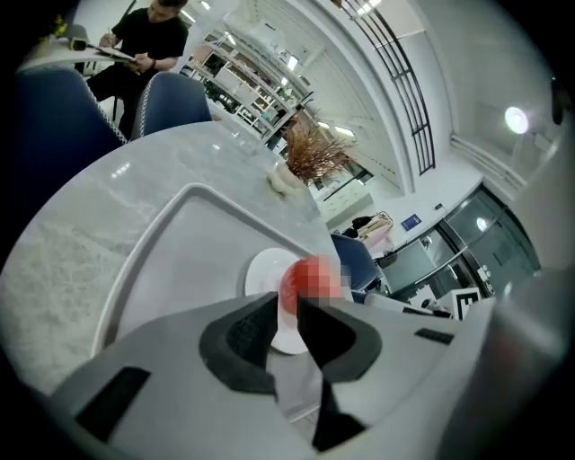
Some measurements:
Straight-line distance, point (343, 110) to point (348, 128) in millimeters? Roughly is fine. 621 millimeters or so.
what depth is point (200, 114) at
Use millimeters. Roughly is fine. I'd say 365 millimeters.
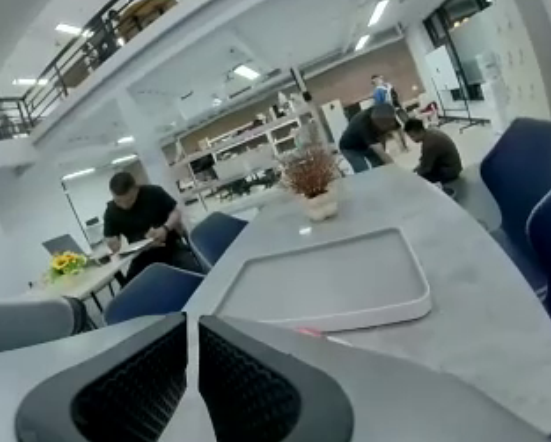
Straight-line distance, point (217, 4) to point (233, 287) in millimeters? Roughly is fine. 2895 millimeters or so.
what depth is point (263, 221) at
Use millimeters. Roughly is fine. I'd say 1086 millimeters.
